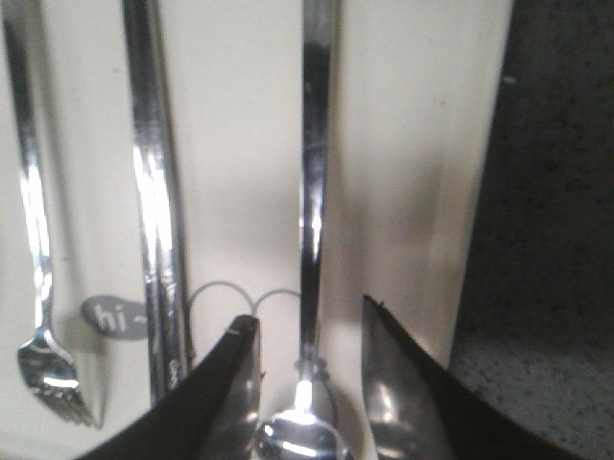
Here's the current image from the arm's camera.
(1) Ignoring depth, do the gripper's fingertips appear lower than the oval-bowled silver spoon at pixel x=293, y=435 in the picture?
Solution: No.
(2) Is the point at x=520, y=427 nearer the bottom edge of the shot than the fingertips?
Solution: Yes.
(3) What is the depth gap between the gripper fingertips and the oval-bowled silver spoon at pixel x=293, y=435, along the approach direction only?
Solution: About 0.03 meters.
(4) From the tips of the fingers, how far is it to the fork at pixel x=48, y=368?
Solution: About 0.11 meters.
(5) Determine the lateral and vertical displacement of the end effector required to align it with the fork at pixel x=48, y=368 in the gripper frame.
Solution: 0.09 meters left and 0.04 meters down.
